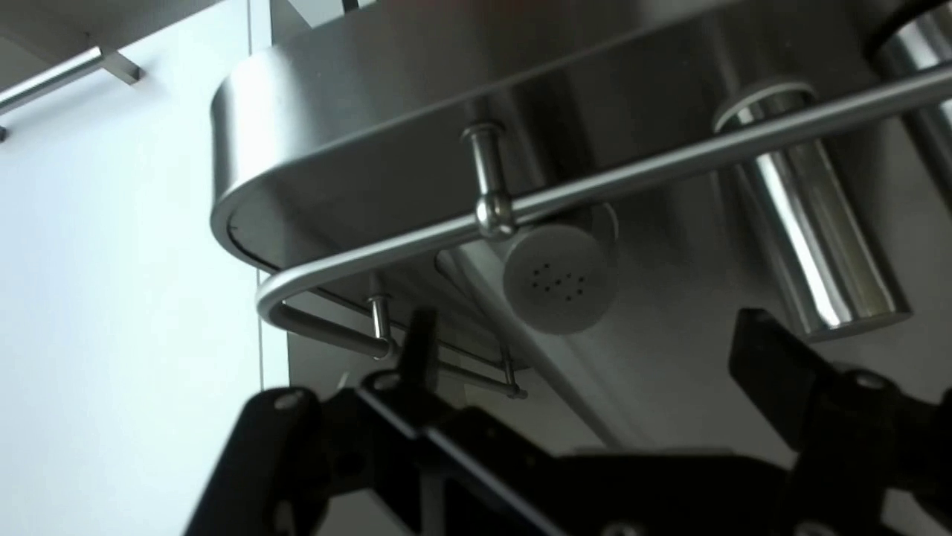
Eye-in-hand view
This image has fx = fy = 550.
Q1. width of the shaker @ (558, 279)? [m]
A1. 0.035

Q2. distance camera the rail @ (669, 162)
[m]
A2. 0.153

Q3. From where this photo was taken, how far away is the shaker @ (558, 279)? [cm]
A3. 17.0

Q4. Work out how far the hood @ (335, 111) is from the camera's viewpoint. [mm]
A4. 174

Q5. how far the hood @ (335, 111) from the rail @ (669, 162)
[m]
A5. 0.103

